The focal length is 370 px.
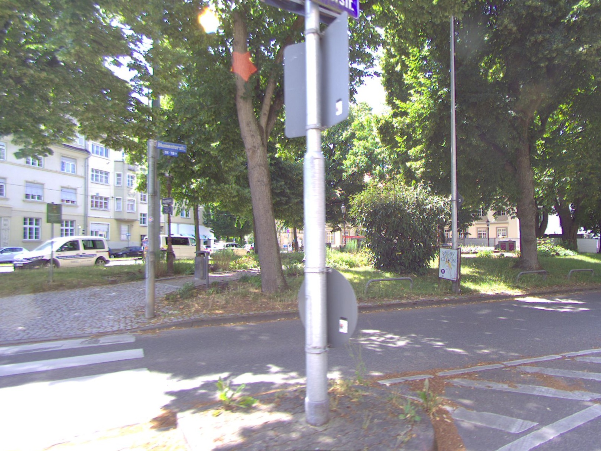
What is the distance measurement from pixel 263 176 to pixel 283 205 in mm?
18509

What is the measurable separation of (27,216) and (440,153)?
41.8 m

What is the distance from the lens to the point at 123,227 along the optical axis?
168 feet

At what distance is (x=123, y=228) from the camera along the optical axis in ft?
168

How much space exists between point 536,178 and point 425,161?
35.5 feet

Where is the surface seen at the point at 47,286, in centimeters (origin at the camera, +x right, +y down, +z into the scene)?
(-628, 147, 965)

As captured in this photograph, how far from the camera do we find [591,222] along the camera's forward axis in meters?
34.7

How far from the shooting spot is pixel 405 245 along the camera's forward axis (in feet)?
43.5

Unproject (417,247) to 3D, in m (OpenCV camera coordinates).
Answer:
(4.10, 0.75, 12.68)

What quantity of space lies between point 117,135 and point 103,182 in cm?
3790

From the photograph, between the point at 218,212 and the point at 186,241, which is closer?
the point at 186,241

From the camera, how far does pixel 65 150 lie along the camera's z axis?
143ft

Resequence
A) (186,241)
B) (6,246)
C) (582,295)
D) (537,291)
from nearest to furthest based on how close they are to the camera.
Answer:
(582,295) → (537,291) → (186,241) → (6,246)

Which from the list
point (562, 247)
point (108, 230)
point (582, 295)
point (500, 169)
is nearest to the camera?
point (582, 295)

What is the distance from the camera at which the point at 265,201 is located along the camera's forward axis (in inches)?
353

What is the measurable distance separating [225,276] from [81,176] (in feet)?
140

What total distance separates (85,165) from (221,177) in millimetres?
34602

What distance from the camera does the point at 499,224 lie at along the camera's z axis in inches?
1980

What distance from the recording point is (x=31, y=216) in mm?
40149

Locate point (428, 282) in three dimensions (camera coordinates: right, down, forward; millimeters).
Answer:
(3894, 1648, 10957)

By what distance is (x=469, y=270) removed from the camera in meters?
13.4

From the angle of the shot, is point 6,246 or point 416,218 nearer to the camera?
point 416,218

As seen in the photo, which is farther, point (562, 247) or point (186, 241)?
point (186, 241)
